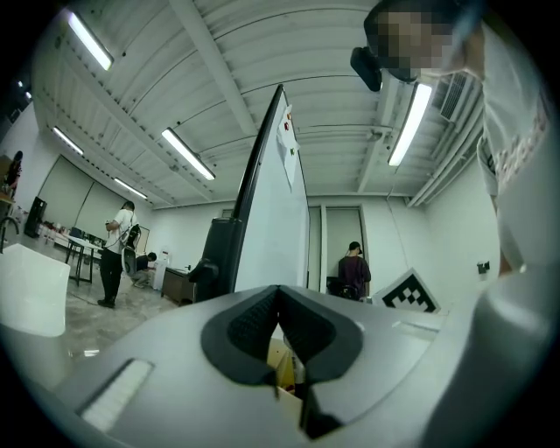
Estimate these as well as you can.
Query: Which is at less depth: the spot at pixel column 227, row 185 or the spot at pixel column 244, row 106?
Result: the spot at pixel column 244, row 106
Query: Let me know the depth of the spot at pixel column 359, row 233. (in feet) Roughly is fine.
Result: 8 ft
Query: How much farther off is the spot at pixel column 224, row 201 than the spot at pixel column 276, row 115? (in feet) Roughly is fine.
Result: 10 ft
